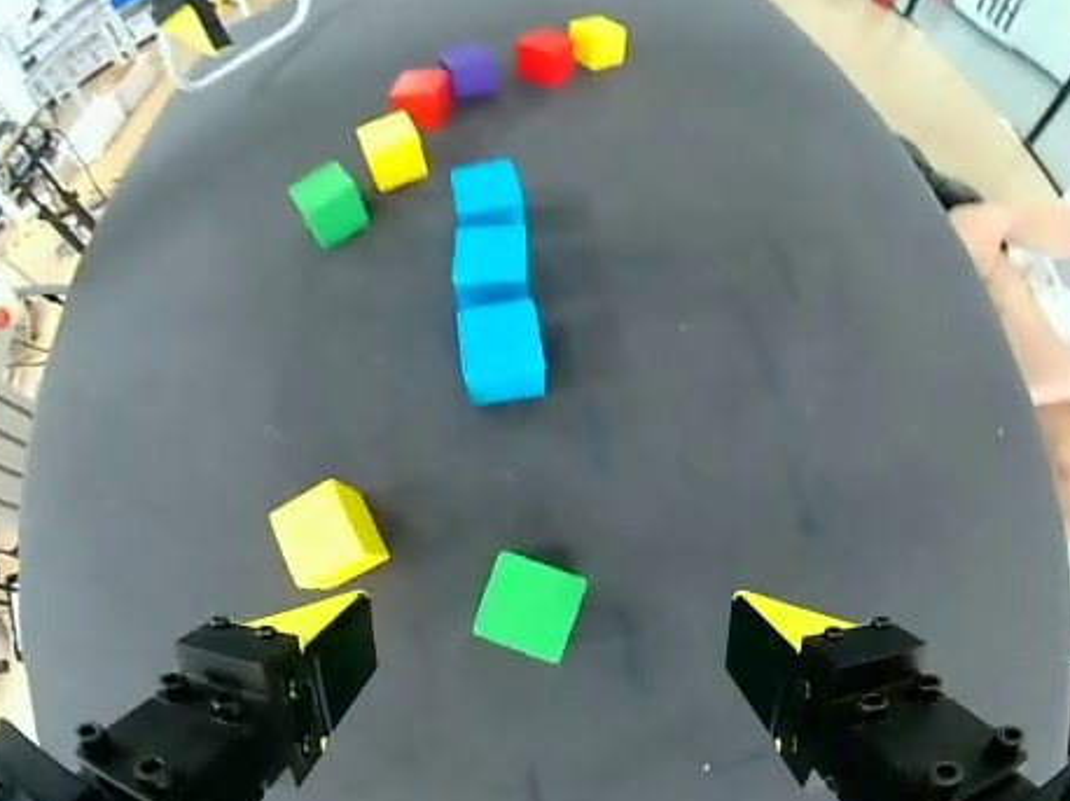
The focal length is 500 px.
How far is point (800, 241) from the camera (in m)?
0.240
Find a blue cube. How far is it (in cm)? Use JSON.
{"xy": [503, 367], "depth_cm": 17.7}
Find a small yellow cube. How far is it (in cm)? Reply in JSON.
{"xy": [596, 36], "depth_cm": 26.7}
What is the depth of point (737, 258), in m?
0.233
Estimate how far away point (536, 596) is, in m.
0.150
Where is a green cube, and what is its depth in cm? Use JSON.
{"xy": [531, 601], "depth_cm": 15.0}
